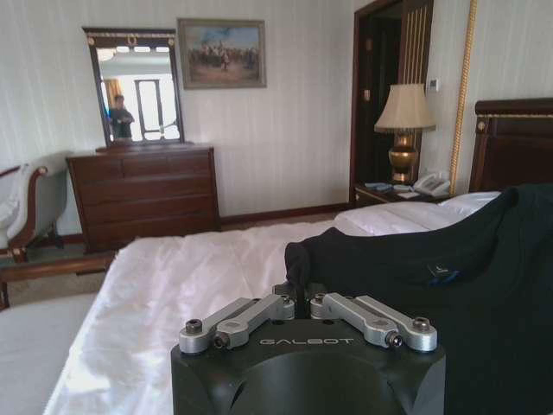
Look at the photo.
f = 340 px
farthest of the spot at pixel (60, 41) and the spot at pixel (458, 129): The spot at pixel (60, 41)
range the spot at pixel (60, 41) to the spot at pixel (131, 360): 3.02 metres
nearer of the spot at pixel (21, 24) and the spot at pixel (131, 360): The spot at pixel (131, 360)
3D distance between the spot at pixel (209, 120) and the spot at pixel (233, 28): 0.87 metres
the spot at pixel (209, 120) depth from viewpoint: 3.30 metres
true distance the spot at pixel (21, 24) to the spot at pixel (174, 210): 1.88 metres
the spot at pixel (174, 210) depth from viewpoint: 2.97 metres
